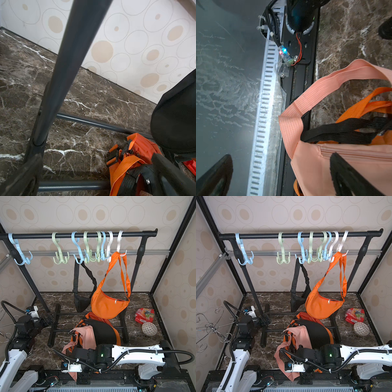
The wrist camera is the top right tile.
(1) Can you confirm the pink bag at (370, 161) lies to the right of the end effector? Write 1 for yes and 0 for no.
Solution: 1
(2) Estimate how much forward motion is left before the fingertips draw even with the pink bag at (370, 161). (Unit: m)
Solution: Still 0.060 meters.
